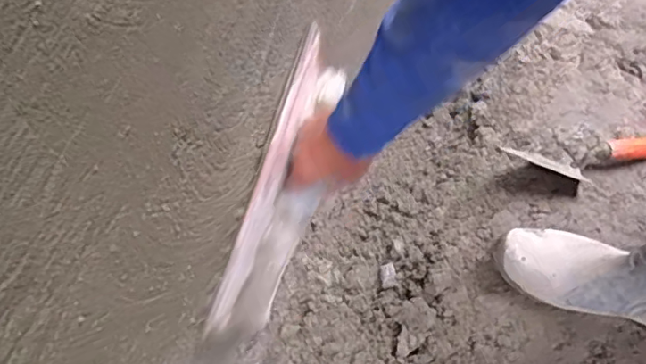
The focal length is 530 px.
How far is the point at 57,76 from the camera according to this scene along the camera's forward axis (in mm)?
217

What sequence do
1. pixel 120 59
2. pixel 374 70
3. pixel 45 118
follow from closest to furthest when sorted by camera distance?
pixel 45 118 < pixel 120 59 < pixel 374 70

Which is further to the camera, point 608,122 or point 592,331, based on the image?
point 608,122

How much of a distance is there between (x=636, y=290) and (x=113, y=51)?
58.6 cm

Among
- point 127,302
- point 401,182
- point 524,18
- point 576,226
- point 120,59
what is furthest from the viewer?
point 401,182

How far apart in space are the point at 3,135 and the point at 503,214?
70.5 centimetres

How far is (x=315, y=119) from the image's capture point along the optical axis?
0.576 m

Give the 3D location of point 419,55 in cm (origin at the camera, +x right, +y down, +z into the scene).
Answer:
(7.5, -9.8, 41.5)

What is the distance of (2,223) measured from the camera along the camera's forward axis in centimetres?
21.2

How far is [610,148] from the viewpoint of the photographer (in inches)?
32.64

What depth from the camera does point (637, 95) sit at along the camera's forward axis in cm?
104.4

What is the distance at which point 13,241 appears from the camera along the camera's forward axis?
221mm

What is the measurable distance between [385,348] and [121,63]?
0.511m

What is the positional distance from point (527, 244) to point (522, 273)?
0.040 metres

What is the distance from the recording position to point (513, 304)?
2.168 feet

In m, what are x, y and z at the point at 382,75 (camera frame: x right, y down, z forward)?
(0.050, -0.090, 0.452)

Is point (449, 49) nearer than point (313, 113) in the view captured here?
Yes

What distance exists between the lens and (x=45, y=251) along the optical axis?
0.802 ft

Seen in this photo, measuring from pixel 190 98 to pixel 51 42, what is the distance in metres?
0.134

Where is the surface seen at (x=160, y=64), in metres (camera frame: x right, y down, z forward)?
(-0.089, -0.064, 0.292)

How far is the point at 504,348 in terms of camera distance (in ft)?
2.026

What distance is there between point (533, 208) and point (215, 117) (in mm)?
570

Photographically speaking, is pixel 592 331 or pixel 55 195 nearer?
pixel 55 195
